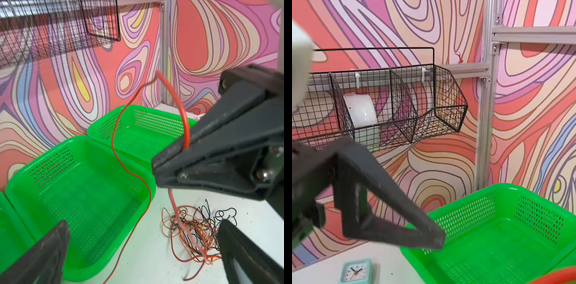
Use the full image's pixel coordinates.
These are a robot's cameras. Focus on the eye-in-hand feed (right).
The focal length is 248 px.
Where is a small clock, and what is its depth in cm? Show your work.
Location: (356, 276)
Opposite edges: (340, 279), (372, 274)
Apparent size = √((372 − 340)² + (279 − 274)²) = 32 px
Physical size ≈ 6.8 cm
Distance from the camera = focal length × physical size / apparent size = 248 × 6.8 / 32 = 52.7 cm
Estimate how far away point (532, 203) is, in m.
0.656
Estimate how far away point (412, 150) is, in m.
0.697
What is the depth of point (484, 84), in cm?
73.1
